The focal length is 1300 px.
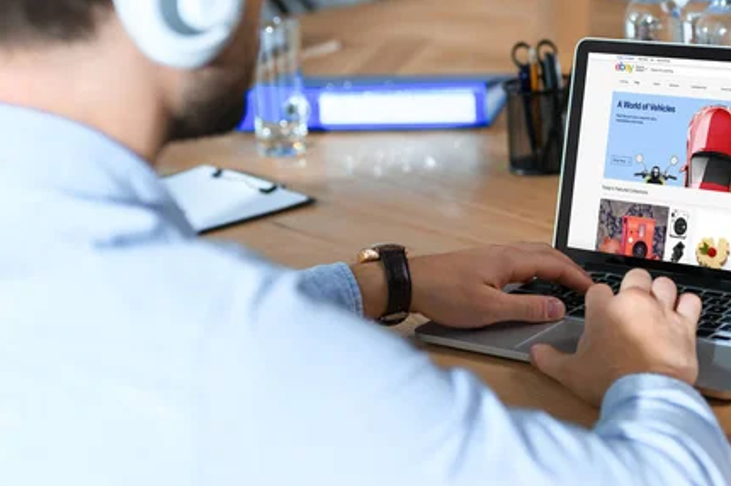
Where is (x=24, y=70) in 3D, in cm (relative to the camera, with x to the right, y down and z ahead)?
(-22, -11, 83)

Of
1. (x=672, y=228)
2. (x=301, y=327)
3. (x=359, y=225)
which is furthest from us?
(x=359, y=225)

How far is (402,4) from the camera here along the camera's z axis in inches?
108

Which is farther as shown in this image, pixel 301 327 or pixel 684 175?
pixel 684 175

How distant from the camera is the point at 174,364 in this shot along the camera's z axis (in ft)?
2.38

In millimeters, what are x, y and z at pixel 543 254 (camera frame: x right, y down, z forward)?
(175, 11, 1283)

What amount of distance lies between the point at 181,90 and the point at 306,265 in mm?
619

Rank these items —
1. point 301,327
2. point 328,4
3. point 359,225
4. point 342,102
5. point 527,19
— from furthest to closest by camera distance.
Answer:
1. point 328,4
2. point 527,19
3. point 342,102
4. point 359,225
5. point 301,327

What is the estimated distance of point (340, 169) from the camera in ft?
5.94

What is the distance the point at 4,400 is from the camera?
750 millimetres

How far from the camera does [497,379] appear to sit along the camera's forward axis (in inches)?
45.5

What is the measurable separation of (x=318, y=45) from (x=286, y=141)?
0.53m

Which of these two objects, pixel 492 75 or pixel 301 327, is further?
pixel 492 75

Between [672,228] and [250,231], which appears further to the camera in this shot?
[250,231]

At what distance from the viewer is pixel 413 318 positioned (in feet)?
4.24

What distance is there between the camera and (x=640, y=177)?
131 centimetres

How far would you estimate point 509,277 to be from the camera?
127 centimetres

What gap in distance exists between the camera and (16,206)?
0.77 m

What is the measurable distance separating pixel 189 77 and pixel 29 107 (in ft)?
0.34

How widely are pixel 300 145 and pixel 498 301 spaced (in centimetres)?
75

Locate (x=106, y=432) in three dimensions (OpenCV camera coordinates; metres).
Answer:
(-0.15, 0.11, 0.74)

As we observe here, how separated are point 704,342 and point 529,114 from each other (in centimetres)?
60

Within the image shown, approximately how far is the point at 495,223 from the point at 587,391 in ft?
1.61
